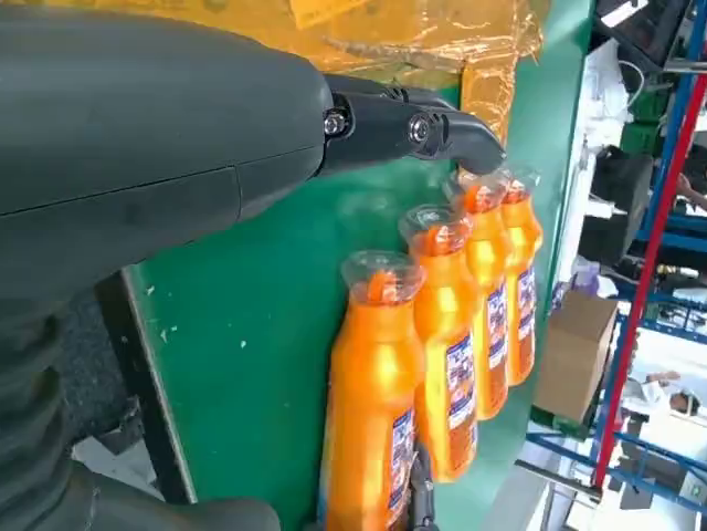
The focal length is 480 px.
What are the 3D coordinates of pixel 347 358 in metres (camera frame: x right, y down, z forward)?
(-0.004, 0.069, 0.349)

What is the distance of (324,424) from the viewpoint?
15.54 inches

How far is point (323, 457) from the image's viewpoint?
0.388m

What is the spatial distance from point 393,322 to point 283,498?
0.553 feet

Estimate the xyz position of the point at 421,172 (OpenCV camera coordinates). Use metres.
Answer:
(0.063, -0.086, 0.433)

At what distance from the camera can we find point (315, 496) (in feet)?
1.348

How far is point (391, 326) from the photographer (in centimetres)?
34.3

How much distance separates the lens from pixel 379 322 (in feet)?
1.120

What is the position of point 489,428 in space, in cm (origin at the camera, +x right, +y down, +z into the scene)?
(23.7, 28.3, 80.4)

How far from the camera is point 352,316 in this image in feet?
1.152

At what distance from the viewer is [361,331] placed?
1.134 ft

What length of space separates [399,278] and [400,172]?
108 millimetres

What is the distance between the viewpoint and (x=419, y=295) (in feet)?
1.345

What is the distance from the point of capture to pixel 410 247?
41.2cm
